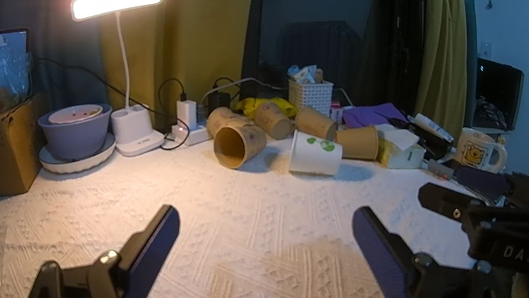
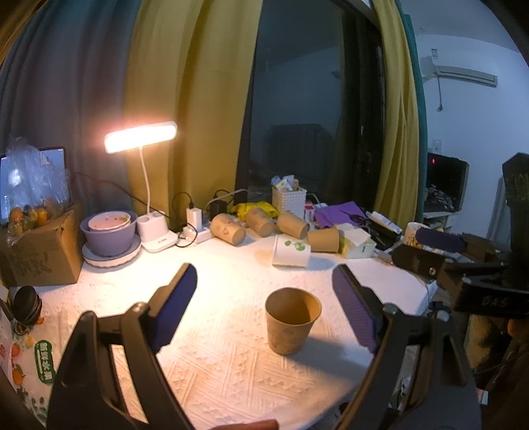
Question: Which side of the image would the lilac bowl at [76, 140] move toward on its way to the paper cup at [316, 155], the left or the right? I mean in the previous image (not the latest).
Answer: Right

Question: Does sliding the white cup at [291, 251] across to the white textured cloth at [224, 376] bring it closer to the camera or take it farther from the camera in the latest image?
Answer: Closer

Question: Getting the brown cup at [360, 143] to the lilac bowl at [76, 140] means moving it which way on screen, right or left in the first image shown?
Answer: Left

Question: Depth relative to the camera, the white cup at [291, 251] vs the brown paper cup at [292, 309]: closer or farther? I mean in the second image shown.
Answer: Farther

